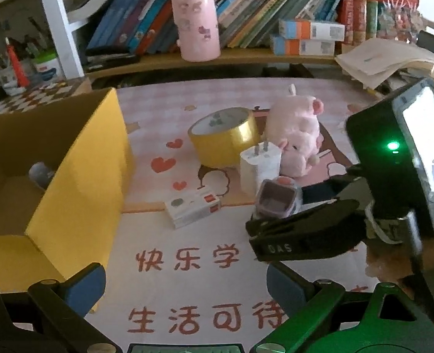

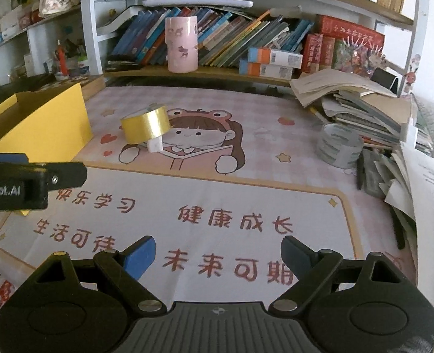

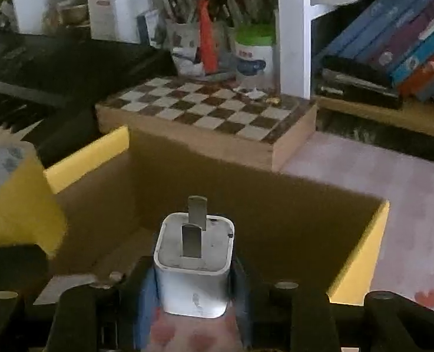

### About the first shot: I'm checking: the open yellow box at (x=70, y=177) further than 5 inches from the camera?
Yes.

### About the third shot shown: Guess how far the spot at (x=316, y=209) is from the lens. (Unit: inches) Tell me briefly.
11.8 inches, roughly.

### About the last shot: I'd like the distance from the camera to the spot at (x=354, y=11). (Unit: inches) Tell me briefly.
Around 23.9 inches.

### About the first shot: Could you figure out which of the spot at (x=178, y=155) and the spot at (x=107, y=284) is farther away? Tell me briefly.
The spot at (x=178, y=155).

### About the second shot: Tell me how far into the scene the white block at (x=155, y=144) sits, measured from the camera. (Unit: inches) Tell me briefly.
Estimated at 14.1 inches.

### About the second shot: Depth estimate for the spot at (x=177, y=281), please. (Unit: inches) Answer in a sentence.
I'd say 8.2 inches.

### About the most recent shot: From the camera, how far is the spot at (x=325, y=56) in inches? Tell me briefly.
24.6 inches from the camera.

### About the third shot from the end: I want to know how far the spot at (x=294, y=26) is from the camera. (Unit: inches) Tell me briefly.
21.2 inches, roughly.

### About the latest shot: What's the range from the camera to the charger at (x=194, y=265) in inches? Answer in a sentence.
It's 4.7 inches away.

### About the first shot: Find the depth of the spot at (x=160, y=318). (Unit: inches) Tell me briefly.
Maybe 8.7 inches.

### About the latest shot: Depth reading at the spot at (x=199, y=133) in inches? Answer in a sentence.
Its depth is about 21.1 inches.

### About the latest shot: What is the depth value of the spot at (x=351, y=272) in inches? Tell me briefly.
9.1 inches from the camera.

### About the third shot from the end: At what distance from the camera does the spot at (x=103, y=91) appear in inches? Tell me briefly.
11.8 inches, roughly.

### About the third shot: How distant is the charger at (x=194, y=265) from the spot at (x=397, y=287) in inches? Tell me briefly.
~11.8 inches

